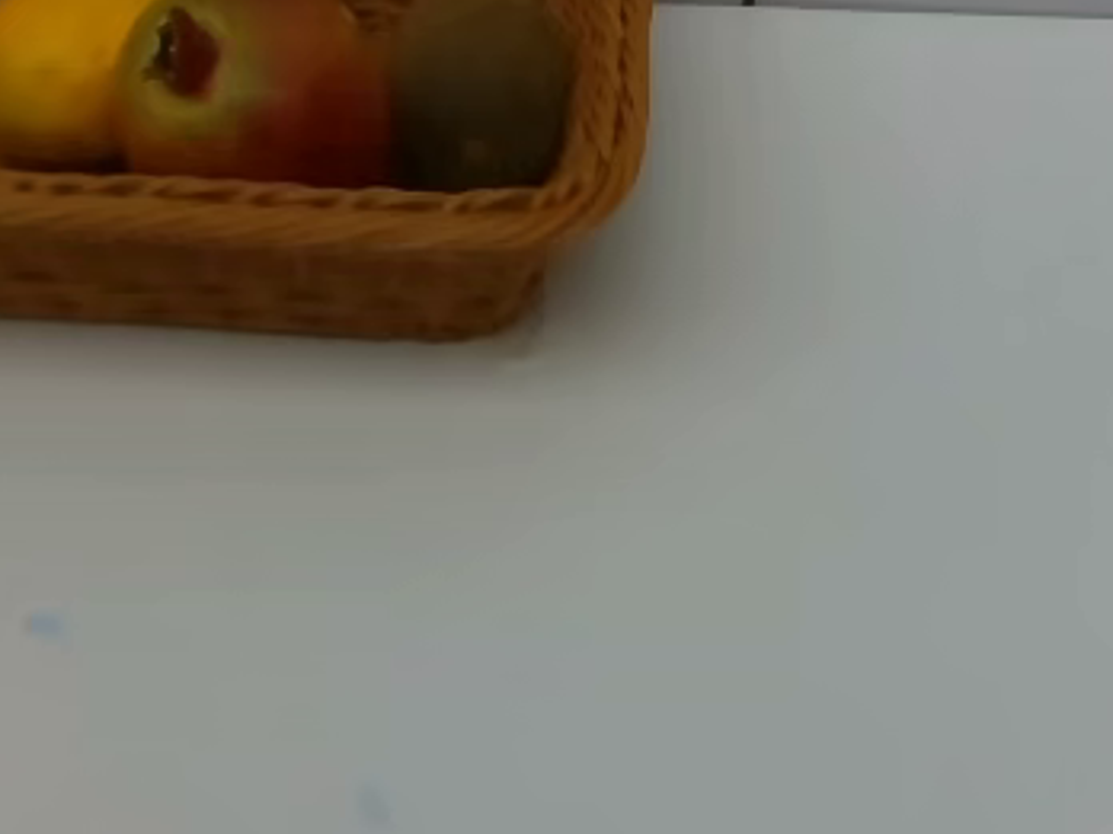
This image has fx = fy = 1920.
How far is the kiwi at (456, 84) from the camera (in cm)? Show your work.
Actual size ≈ 5.2 cm
Edges: (391, 84), (570, 84)
Size in pixels = 570 − 391 = 179 px
Distance from the camera = focal length × actual size / size in pixels = 1920 × 5.2 / 179 = 55.8 cm
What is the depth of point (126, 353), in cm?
55.2
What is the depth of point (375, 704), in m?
0.47
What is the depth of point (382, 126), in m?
0.54
